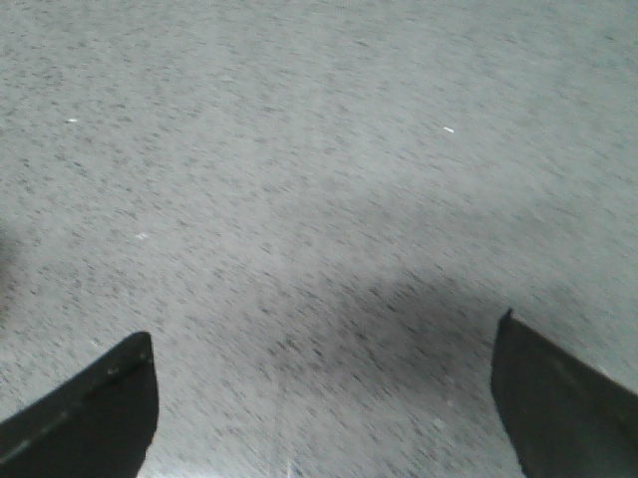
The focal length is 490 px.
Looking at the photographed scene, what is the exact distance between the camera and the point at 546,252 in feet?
1.003

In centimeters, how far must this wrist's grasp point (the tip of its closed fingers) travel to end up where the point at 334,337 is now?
17.4

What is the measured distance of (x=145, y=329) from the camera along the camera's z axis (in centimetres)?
28.7

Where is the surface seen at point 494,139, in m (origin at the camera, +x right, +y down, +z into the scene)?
(0.119, -0.058, 0.328)

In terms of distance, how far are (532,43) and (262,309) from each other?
0.265 metres

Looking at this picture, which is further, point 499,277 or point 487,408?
point 499,277

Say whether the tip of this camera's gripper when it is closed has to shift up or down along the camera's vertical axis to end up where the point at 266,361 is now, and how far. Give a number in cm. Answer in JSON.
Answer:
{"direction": "down", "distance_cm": 4.6}

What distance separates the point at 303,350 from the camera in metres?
0.285

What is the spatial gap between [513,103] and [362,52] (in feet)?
0.360

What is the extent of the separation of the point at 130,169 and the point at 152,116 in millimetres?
40

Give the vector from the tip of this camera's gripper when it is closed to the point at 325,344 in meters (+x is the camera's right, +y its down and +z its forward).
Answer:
(0.003, 0.036, 0.170)

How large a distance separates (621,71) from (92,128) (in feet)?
1.195

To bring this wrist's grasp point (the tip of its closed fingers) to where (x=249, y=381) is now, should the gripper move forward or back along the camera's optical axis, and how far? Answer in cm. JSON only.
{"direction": "forward", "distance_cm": 16.3}

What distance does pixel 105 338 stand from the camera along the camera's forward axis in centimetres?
28.5

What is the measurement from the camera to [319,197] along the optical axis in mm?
314

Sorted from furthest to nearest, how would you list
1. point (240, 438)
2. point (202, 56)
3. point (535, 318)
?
point (202, 56) → point (535, 318) → point (240, 438)

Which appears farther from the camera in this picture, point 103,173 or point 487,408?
point 103,173

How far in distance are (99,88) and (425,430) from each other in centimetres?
29.9

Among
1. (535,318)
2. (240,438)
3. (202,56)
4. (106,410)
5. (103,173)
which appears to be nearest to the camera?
(106,410)

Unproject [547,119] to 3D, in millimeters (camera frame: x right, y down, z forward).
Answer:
(156, -73, 333)

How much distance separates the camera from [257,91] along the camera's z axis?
1.102 ft

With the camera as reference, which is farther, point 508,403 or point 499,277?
point 499,277

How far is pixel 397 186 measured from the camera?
31.7cm

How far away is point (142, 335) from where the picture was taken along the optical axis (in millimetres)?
111

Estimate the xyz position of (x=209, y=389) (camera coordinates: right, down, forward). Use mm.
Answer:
(-60, 92, 278)

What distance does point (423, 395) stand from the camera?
0.279 m
